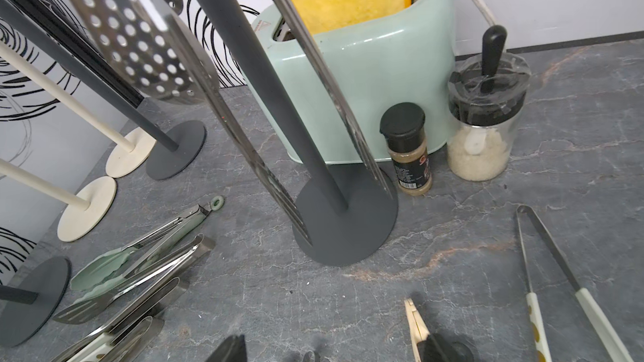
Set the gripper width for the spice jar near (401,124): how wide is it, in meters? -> It's about 0.036 meters across.
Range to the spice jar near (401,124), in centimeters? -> Roughly 24.4 centimeters from the viewpoint.
